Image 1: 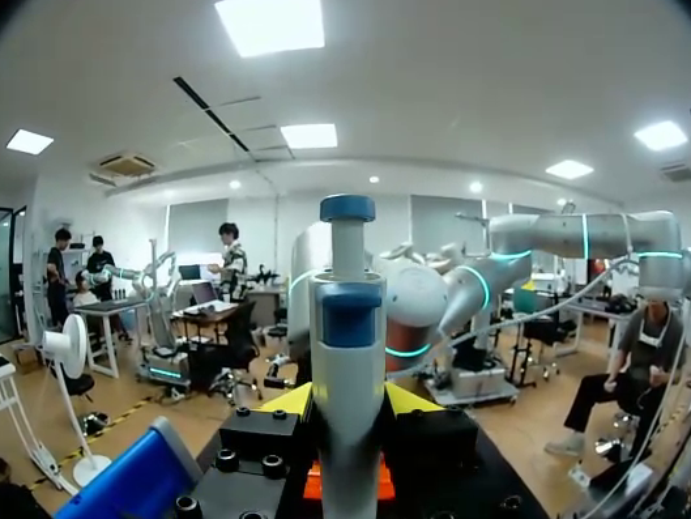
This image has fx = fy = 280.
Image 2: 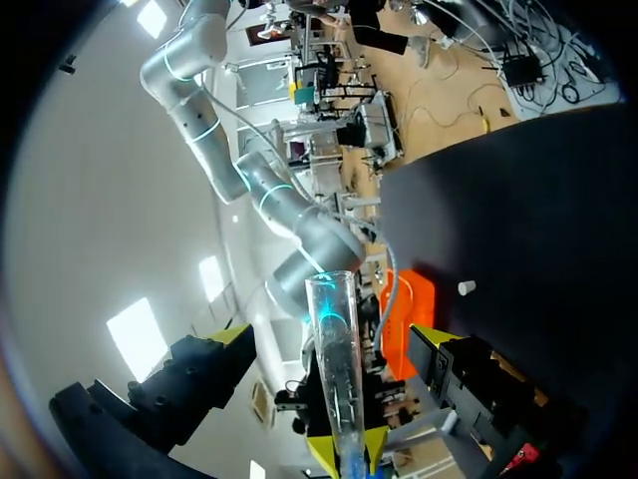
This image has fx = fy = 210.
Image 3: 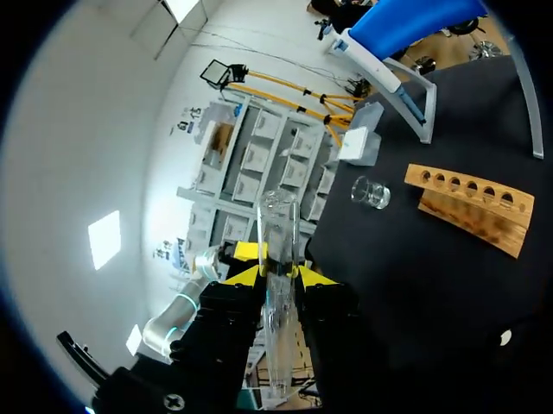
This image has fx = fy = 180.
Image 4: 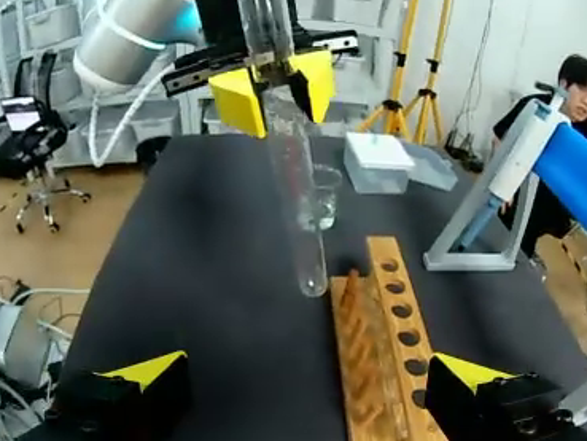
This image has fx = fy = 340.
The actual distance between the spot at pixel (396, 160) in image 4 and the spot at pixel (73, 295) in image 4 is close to 1.4 metres.
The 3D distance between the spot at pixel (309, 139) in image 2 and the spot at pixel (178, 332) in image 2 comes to 4.2 metres.
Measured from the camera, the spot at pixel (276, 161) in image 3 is 2.1 metres away.
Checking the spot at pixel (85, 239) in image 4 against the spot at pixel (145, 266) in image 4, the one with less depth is the spot at pixel (145, 266) in image 4.
